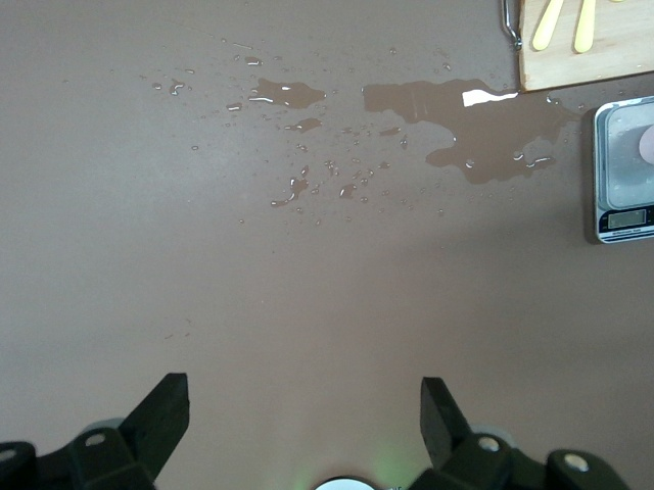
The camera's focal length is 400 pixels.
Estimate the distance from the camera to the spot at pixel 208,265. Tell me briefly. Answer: Roughly 62.7 centimetres from the viewpoint.
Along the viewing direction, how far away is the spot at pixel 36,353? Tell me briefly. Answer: Maybe 66.1 centimetres.
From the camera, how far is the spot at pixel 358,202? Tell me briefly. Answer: 60.3 centimetres or so.
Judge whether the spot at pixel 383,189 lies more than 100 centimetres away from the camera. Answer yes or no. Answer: No
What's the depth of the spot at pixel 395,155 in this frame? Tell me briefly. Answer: Roughly 58.7 centimetres.
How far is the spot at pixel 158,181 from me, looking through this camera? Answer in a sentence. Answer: It's about 59.9 centimetres away.
